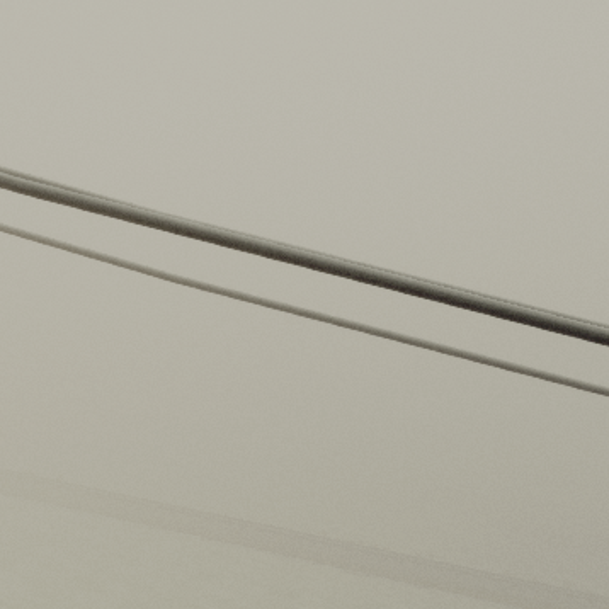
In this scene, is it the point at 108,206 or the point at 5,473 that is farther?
the point at 5,473

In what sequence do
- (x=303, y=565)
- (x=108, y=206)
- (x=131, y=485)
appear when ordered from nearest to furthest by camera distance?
1. (x=108, y=206)
2. (x=303, y=565)
3. (x=131, y=485)

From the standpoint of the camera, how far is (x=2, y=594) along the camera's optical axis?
2883cm

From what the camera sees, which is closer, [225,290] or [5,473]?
[225,290]

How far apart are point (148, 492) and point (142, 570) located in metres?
24.6

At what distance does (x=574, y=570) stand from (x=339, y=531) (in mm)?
24637

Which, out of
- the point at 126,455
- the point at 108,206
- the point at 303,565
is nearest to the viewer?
the point at 108,206

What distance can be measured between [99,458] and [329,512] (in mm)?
29155

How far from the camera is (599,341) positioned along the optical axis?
244cm

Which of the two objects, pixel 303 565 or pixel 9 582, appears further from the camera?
pixel 303 565
